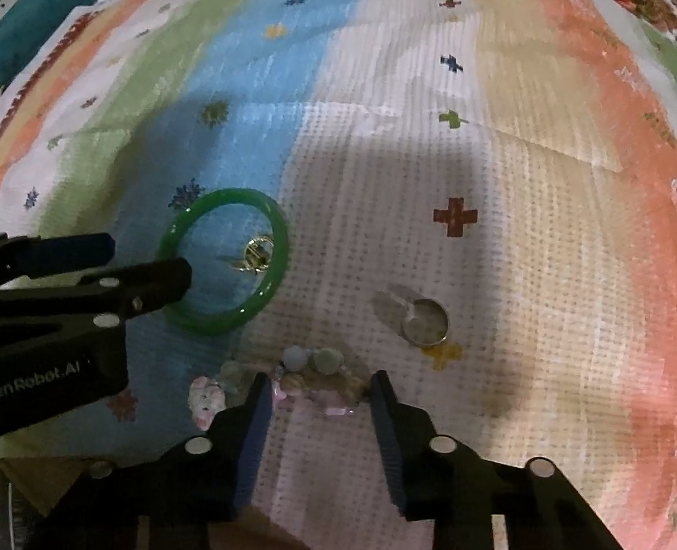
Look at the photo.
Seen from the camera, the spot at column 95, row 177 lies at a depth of 18.7 centimeters.
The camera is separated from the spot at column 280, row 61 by 19.3 centimeters.
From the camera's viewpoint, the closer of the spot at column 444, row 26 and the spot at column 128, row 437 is the spot at column 128, row 437.
